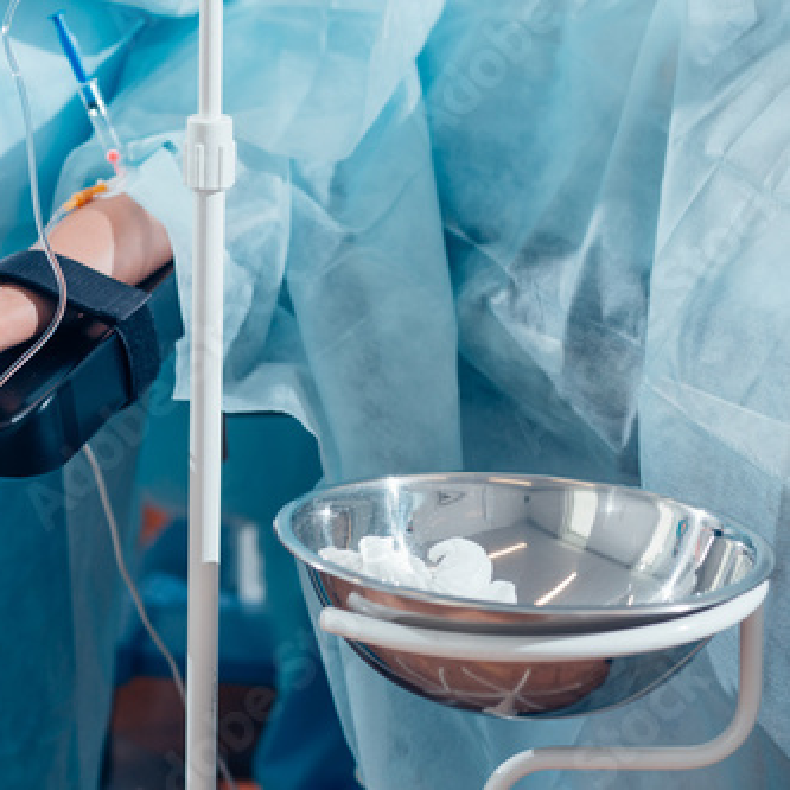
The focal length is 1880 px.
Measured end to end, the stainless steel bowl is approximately 0.30 m.
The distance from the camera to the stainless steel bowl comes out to 1.22 m.
